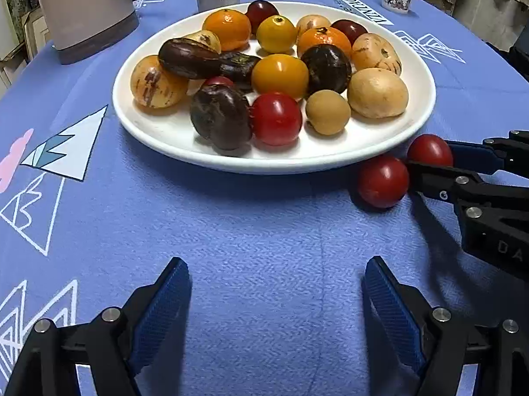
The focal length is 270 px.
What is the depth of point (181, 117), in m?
0.177
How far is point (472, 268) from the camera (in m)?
0.123
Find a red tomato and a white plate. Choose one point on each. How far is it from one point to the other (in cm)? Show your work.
Red tomato: at (275, 113), depth ≈ 14.3 cm
White plate: at (168, 133), depth ≈ 16.1 cm
Difference in the image plane ≈ 7.0 cm
Depth difference = 16.1 − 14.3 = 1.8 cm
Total distance = √(difference in the image plane² + depth difference²) = √(7.0² + 1.8²) = 7.2 cm
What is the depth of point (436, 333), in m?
0.064
